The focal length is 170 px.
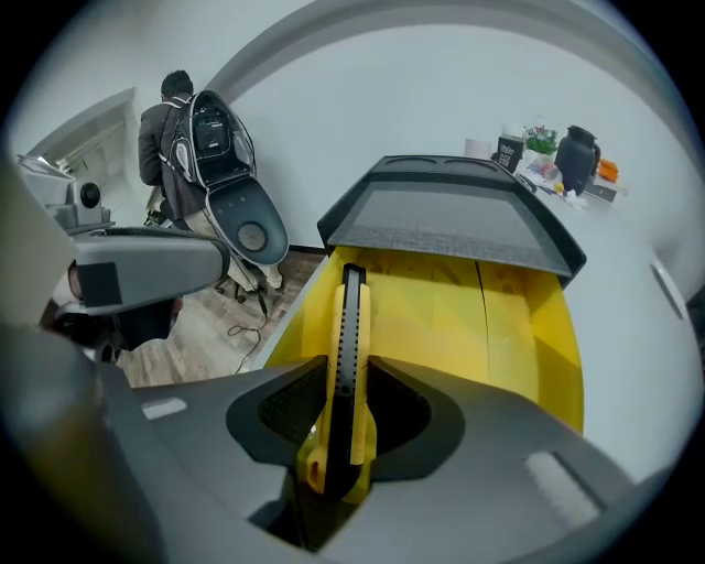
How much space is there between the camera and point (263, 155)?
3.014ft

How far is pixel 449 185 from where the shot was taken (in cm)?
17.9

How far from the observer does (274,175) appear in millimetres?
1022

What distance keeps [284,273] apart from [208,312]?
3.159ft

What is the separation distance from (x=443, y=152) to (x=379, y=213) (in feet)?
2.45

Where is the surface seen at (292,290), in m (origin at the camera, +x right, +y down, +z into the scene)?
(-0.472, 0.083, 1.275)

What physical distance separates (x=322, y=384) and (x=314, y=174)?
111.4cm

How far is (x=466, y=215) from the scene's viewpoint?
0.14 metres

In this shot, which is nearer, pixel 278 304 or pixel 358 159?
pixel 358 159

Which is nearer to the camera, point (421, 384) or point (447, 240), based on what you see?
point (421, 384)

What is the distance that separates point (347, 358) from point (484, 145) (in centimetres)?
64.5

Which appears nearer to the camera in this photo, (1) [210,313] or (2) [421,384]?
(2) [421,384]

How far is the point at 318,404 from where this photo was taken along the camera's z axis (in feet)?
0.30

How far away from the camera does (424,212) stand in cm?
15.0

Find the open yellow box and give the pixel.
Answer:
(496, 320)

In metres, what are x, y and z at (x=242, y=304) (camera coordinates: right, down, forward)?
(-0.979, 0.223, 1.332)

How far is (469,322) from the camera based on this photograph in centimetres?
12.6

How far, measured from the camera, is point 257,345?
1.07 meters
